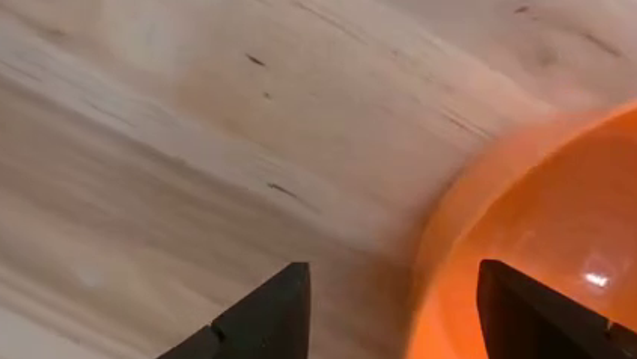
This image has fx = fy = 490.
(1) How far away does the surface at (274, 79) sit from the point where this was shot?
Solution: It's roughly 0.124 m from the lens.
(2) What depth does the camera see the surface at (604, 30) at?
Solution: 0.121 m from the camera.
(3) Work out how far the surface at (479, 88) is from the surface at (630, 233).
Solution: ~0.063 m
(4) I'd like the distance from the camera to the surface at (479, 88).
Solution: Close to 0.125 m.
